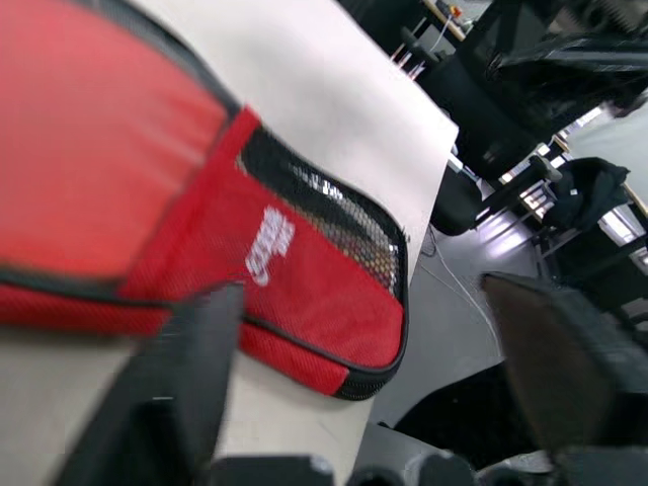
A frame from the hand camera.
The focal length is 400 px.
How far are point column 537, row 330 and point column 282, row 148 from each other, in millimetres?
Approximately 182 mm.
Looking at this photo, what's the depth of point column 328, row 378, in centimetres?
I'd say 16.4 cm.
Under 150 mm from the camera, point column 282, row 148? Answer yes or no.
No
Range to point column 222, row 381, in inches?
3.4 in.
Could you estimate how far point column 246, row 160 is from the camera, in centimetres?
I'd say 20.5 cm.
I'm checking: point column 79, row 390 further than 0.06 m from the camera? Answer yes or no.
Yes
